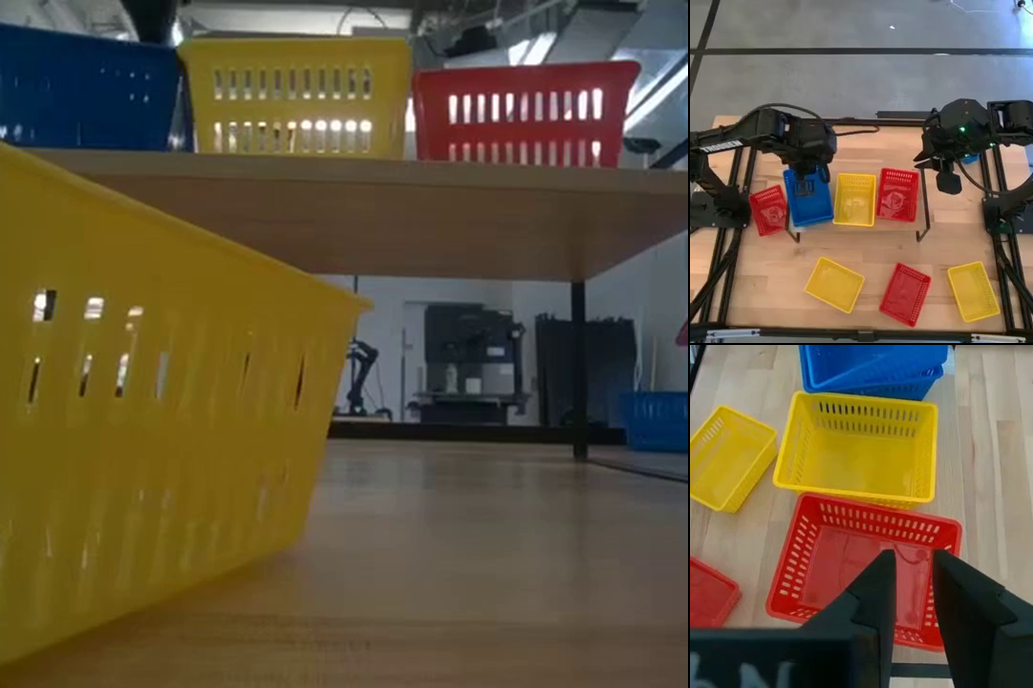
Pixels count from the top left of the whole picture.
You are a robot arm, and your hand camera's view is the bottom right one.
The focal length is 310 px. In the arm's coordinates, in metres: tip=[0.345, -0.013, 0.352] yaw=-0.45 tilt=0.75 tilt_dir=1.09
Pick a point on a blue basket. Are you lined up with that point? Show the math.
Blue basket: pixel (872, 366)
Spot straight below the gripper: (877, 626)
Error right in the picture ≈ -0.014 m
Error up in the picture ≈ 0.253 m
Picture right, in the arm's axes = (cos(yaw), sin(yaw)) = (cos(-0.45), sin(-0.45)) = (0.900, -0.435)
Picture up, in the arm's axes = (-sin(yaw), cos(yaw)) = (0.435, 0.900)
Move = error right × picture right + error up × picture up = -0.014 × (0.900, -0.435) + 0.253 × (0.435, 0.900) = (0.097, 0.234) m
Goal = tip + move = (0.345, -0.013) + (0.097, 0.234) = (0.442, 0.221) m
Distance to move = √(0.097² + 0.234²) = 0.253 m
Lined up (within 0.02 m)? 0.253 ≥ 0.02, so no
